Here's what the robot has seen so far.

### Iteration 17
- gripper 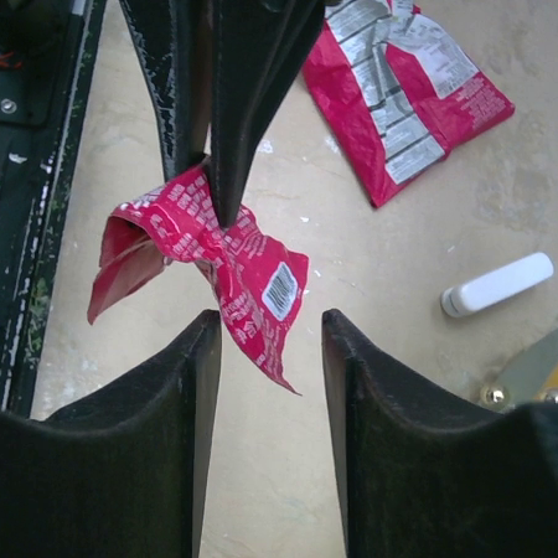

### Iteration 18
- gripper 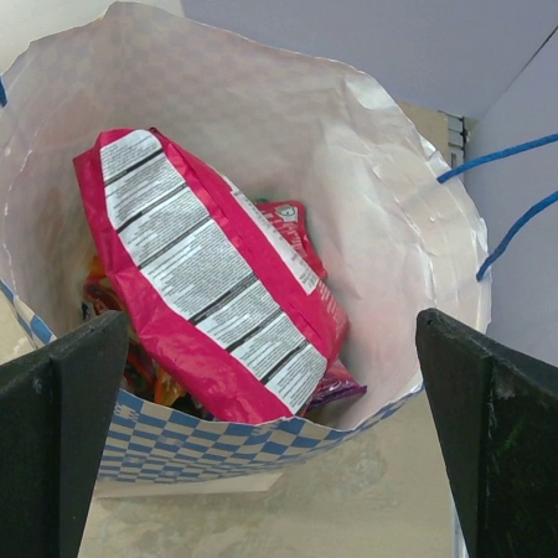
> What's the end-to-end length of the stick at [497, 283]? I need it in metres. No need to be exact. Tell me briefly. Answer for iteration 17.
Roughly 0.11 meters at its longest.
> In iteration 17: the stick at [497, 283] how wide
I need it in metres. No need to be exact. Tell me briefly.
Approximately 0.03 meters.
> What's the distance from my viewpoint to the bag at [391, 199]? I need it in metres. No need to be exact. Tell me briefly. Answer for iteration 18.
Roughly 0.35 meters from the viewpoint.
